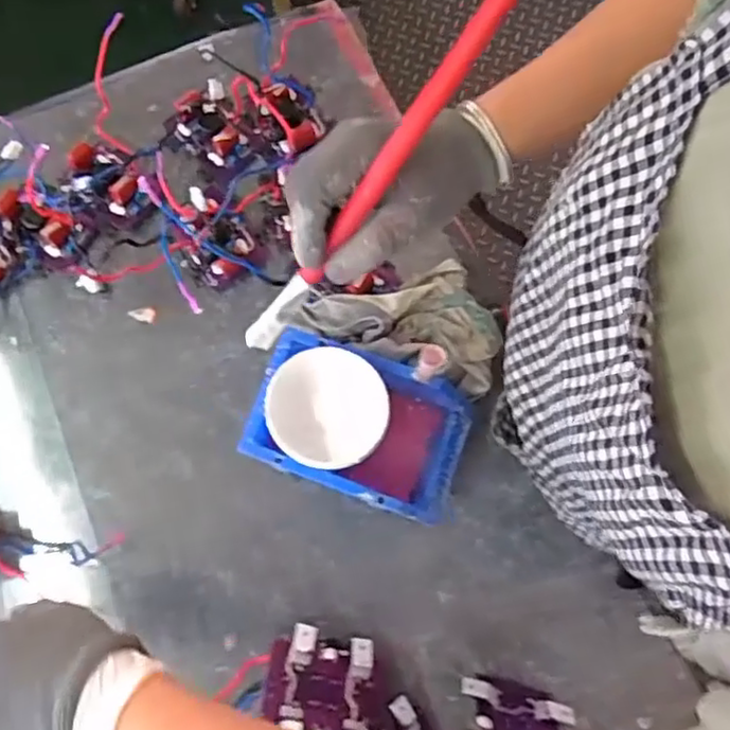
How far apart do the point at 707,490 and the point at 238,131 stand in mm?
569

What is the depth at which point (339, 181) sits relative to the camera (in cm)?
36.1

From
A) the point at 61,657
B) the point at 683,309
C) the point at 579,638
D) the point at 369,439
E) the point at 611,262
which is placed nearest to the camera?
the point at 683,309

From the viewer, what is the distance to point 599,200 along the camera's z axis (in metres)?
0.318

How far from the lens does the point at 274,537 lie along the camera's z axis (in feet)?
2.051

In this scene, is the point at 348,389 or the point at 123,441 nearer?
the point at 348,389

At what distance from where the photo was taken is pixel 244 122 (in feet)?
2.324

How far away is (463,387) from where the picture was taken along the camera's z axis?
2.081ft

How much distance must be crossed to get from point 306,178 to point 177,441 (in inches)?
13.72

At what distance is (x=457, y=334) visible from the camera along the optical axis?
0.639 m

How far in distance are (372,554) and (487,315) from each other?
241mm

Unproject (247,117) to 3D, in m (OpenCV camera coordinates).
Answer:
(-0.126, -0.267, 0.711)

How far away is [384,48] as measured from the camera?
63.19 inches

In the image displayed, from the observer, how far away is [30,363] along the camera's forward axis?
0.638 m

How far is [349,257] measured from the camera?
381 millimetres

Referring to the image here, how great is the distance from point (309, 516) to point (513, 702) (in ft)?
0.717

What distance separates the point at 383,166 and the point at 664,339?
0.162 meters

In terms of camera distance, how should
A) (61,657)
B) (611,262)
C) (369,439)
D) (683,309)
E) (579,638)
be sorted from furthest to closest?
1. (579,638)
2. (369,439)
3. (61,657)
4. (611,262)
5. (683,309)

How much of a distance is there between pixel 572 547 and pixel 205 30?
1552mm

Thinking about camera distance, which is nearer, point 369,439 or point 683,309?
point 683,309

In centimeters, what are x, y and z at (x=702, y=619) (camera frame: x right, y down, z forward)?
(12.4, 9.3, 27.3)

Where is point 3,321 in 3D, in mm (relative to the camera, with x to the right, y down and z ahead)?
(-356, -42, 643)
